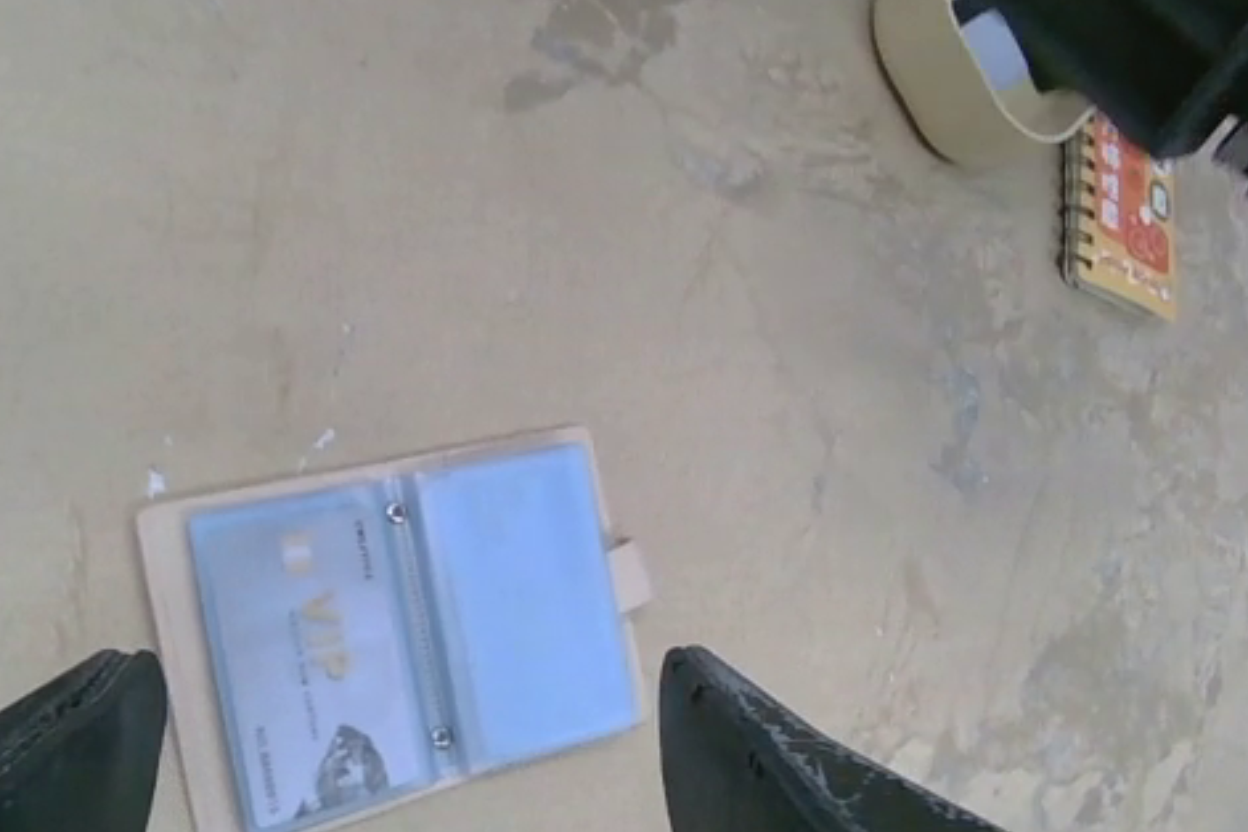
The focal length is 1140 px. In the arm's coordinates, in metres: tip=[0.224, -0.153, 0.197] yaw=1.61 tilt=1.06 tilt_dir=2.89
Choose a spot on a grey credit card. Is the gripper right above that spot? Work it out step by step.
Grey credit card: at (298, 571)
Spot straight below the gripper: (112, 667)
Gap right in the picture ≈ 0.052 m
Gap up in the picture ≈ 0.029 m
Picture right, in the arm's axes = (cos(yaw), sin(yaw)) = (cos(1.61), sin(1.61)) = (-0.039, 0.999)
Picture up, in the arm's axes = (-sin(yaw), cos(yaw)) = (-0.999, -0.039)
Move = gap right × picture right + gap up × picture up = 0.052 × (-0.039, 0.999) + 0.029 × (-0.999, -0.039) = (-0.031, 0.051) m
Goal = tip + move = (0.224, -0.153) + (-0.031, 0.051) = (0.193, -0.102) m
Length of the move = √((-0.031)² + 0.051²) = 0.060 m
Lined up (within 0.02 m)? 0.060 ≥ 0.02, so no
